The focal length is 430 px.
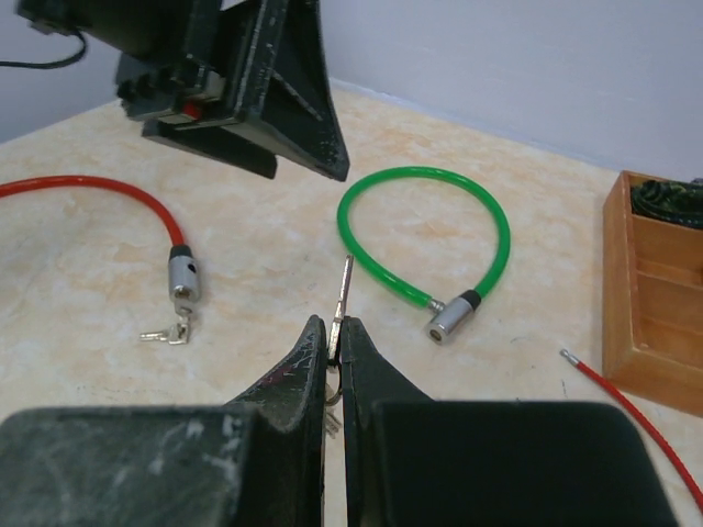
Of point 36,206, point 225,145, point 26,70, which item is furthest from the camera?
point 26,70

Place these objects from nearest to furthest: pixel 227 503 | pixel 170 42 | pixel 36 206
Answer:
pixel 227 503 < pixel 170 42 < pixel 36 206

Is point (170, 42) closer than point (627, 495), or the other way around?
point (627, 495)

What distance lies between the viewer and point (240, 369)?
0.34 meters

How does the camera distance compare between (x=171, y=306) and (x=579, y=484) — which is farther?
(x=171, y=306)

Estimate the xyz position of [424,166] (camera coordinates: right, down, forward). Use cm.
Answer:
(9.5, -13.0, 55.6)

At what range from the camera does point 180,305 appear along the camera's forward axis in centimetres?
37.4

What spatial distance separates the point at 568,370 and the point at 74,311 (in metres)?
0.42

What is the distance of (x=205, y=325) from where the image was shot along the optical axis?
36.4cm

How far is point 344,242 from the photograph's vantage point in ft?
1.43

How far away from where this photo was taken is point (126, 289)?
0.39 metres

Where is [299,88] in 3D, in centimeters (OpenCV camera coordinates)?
(-2.4, -8.1, 19.5)

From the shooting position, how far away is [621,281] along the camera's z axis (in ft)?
1.19

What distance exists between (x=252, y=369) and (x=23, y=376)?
17.4 cm

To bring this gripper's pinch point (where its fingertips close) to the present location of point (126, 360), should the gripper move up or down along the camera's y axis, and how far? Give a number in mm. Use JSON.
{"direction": "down", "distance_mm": 54}

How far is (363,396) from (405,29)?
0.66m

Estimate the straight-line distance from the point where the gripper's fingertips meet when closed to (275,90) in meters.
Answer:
0.11

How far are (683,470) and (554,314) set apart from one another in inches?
5.57

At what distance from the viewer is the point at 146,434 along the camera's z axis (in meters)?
0.03

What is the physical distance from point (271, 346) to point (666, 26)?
1.721ft

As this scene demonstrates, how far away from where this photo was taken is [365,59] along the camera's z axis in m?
0.69

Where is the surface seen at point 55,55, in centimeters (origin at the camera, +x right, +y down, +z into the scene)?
(-44.3, -31.7, 63.7)

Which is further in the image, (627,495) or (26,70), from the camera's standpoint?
(26,70)

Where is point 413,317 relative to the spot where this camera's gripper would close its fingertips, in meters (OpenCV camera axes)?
(0.058, 0.024, 0.227)

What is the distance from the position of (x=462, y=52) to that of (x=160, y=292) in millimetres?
501

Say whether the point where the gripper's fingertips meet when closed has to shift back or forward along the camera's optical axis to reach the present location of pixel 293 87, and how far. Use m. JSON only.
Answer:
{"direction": "forward", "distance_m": 0.043}

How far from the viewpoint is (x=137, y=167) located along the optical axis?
539mm
